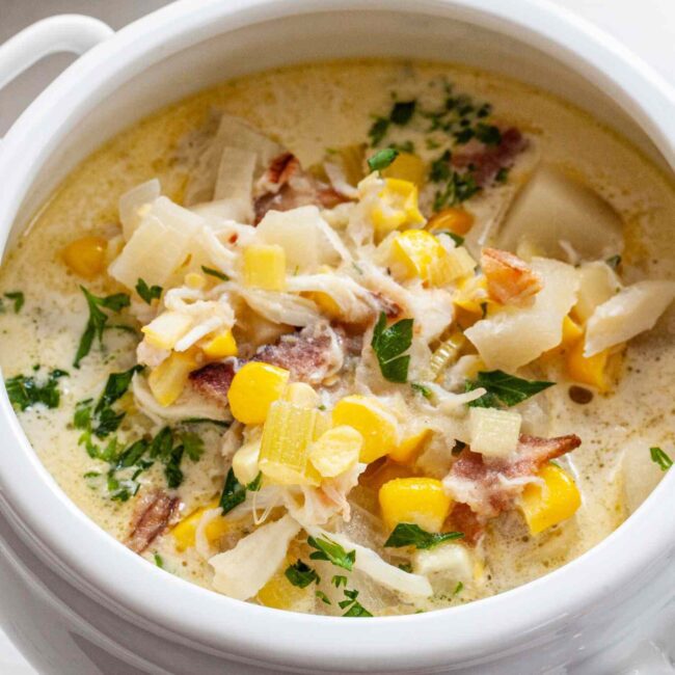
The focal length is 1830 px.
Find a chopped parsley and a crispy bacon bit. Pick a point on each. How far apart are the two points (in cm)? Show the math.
Chopped parsley: at (504, 389), depth ≈ 28.8 cm
Crispy bacon bit: at (502, 474), depth ≈ 27.6 cm
Difference in the image plane ≈ 1.2 cm
Depth difference = 28.8 − 27.6 = 1.2 cm
Straight-line distance = √(difference in the image plane² + depth difference²) = √(1.2² + 1.2²) = 1.7 cm
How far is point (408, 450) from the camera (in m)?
0.281
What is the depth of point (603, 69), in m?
0.297
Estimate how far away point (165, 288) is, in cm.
29.9
